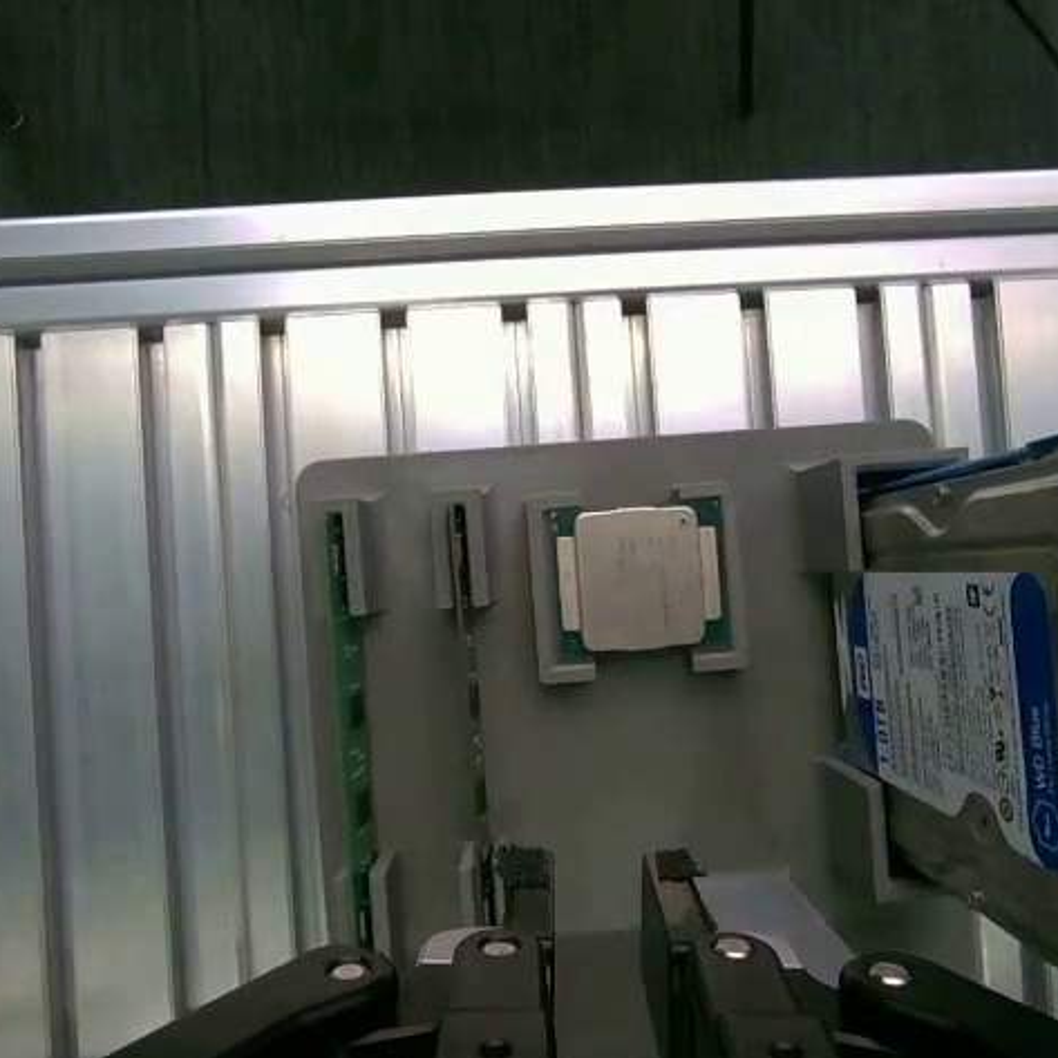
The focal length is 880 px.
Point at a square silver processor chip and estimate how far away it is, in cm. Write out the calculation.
Location: (638, 553)
Edges: (635, 507), (645, 650)
Size in the image = √((645 − 635)² + (650 − 507)²) = 143 px
Real size ≈ 4.4 cm
Depth = focal length × real size ÷ size in the image = 880 × 4.4 ÷ 143 = 27.1 cm
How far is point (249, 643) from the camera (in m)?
0.29
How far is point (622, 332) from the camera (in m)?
0.30
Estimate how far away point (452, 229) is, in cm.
29.2
